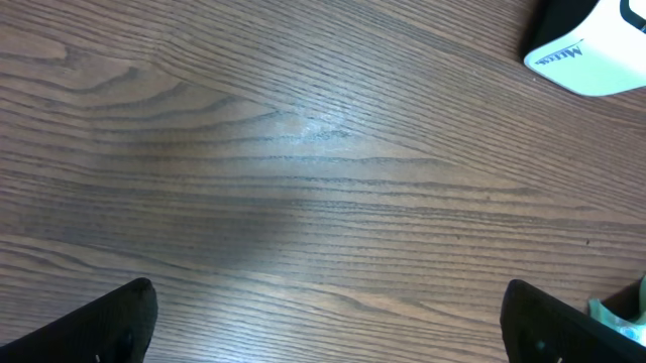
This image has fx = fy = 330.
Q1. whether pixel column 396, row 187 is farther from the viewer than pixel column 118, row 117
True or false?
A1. True

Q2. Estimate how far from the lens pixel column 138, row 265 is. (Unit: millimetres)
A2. Approx. 224 mm

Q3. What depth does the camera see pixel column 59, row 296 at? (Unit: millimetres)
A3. Approx. 215 mm

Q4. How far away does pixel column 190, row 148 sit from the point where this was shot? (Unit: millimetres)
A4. Approx. 223 mm

